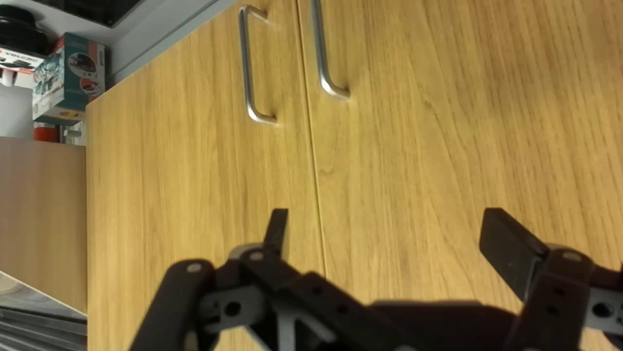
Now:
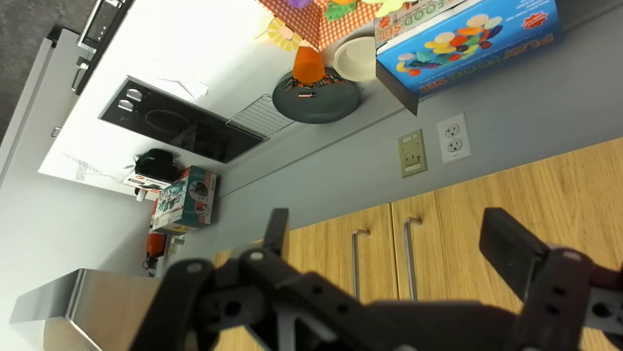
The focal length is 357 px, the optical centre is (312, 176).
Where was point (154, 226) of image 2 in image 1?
[34, 115]
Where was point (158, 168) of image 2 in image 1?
[18, 35]
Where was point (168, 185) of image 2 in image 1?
[41, 61]
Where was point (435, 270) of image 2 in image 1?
[355, 34]
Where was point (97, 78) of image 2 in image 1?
out of view
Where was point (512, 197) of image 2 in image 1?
out of view
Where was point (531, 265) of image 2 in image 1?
on the gripper
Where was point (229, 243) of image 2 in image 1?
hidden
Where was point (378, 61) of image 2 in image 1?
out of view
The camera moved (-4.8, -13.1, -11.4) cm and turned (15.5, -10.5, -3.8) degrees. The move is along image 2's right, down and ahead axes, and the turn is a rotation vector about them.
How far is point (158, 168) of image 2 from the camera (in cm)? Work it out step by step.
Same point in image 1: (18, 35)
Lens distortion: small
With the camera's turn undone = (18, 35) rotated by (-15.5, 10.5, 3.8) degrees = (134, 134)
Disparity in y = 134 - 168 = -34 px
Pixels from centre = 134 - 176 = -42 px
Depth = (focal length · move down - pixels from centre · move ahead) / disparity = (357 · (-13.1) - (-42) · (-11.4)) / (-34) = (-4676.7 - 478.8) / (-34) = -5155.5 / (-34) = 151.6 cm
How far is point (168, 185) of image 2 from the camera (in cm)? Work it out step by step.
Same point in image 1: (41, 61)
Lens distortion: small
With the camera's turn undone = (41, 61) rotated by (-15.5, 10.5, 3.8) degrees = (146, 155)
Disparity in y = 155 - 185 = -30 px
Pixels from centre = 155 - 176 = -21 px
Depth = (focal length · move down - pixels from centre · move ahead) / disparity = (357 · (-13.1) - (-21) · (-11.4)) / (-30) = (-4676.7 - 239.4) / (-30) = -4916.1 / (-30) = 163.9 cm
